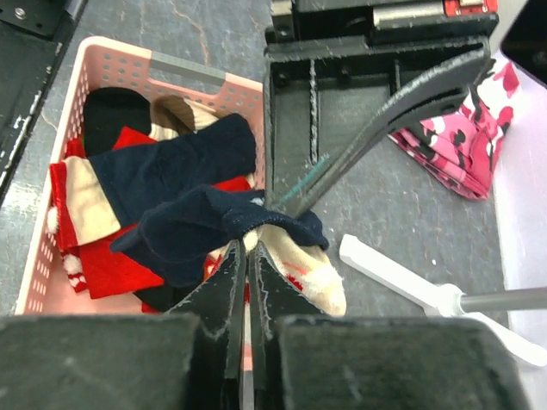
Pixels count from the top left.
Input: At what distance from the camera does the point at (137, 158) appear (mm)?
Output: 365 millimetres.
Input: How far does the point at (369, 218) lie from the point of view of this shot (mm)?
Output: 536 millimetres.
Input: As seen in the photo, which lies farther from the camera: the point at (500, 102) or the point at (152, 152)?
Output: The point at (500, 102).
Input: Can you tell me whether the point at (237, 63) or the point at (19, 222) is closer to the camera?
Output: The point at (19, 222).
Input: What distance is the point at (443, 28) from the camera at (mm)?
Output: 162 millimetres.
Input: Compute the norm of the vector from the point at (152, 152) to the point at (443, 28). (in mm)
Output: 296 millimetres.
